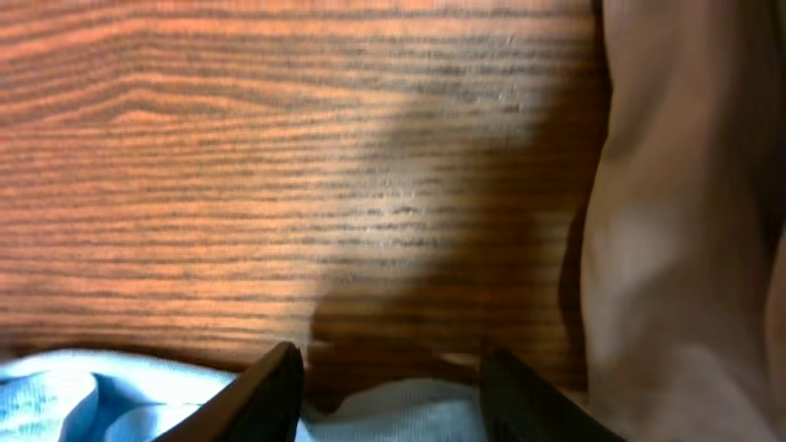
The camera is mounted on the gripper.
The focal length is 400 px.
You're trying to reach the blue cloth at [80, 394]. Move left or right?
left

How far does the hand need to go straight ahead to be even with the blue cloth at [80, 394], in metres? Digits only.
0.007

